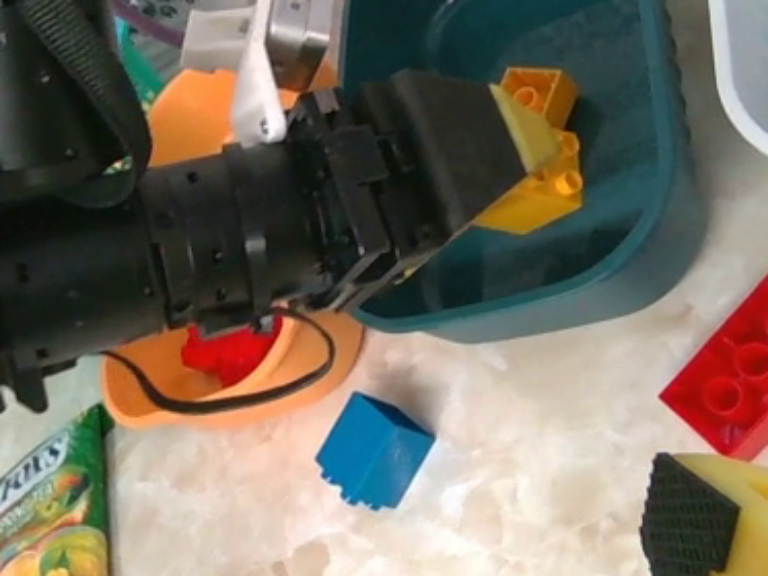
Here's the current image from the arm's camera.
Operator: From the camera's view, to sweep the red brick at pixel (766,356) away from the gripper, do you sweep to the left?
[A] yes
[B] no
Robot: B
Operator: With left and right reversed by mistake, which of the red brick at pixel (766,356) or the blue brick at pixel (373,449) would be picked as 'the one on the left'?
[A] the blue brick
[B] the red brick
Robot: B
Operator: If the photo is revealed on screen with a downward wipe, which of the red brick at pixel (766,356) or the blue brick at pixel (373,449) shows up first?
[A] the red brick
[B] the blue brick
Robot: A
